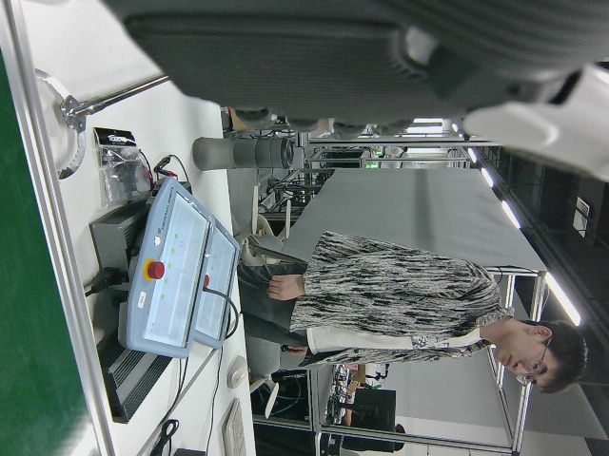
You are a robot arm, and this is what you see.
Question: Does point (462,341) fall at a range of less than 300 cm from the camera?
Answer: Yes

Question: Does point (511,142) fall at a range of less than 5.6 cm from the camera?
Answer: No

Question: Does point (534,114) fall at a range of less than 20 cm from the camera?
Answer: Yes

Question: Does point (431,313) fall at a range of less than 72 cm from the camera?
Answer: No

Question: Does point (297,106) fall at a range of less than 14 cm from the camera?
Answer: Yes

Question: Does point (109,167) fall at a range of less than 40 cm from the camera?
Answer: No

